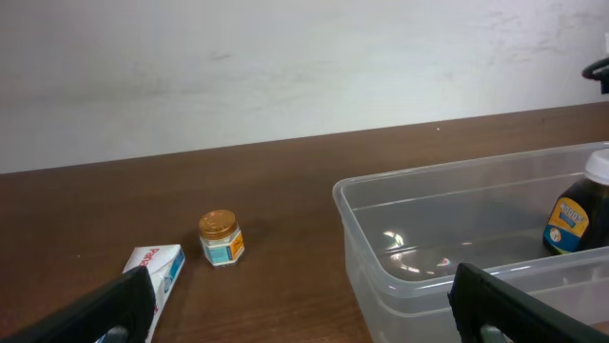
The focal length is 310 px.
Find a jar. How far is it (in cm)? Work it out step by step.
Position in the image: (221, 238)
Opposite edges: (213, 210), (229, 264)
Apparent size = sqrt((229 - 213)**2 + (264 - 210)**2) = 56 px
Real size ~ 6.0 cm
Depth = focal length * real size / apparent size = 310 * 6.0 / 56 = 33.2 cm
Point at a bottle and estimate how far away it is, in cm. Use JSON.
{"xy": [579, 214], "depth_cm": 28.5}
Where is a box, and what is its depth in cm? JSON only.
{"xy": [160, 269], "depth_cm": 28.8}
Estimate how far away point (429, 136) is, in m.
0.605
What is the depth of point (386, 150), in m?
0.565
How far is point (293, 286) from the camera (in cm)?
30.6
